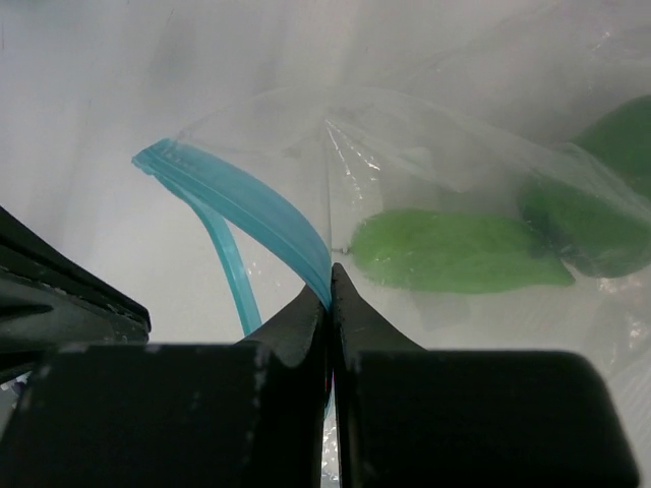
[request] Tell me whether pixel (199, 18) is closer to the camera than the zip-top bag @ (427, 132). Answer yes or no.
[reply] No.
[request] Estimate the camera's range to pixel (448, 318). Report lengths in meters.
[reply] 0.264
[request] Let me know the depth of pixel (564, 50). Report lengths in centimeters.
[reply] 24.9
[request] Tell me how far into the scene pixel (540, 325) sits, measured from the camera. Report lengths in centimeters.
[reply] 25.2
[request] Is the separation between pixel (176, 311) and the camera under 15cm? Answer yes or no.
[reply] No.
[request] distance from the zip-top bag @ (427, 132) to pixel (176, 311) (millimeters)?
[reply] 277
